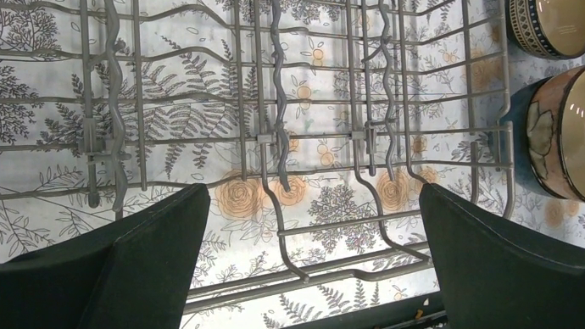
the tan bowl at (x=553, y=10) depth estimate (metres) ... 0.414
jaw tip to the orange-patterned glazed bowl at (x=575, y=114) distance (metres) ... 0.345
lateral correction for the tan bowl at (x=553, y=10) ... right
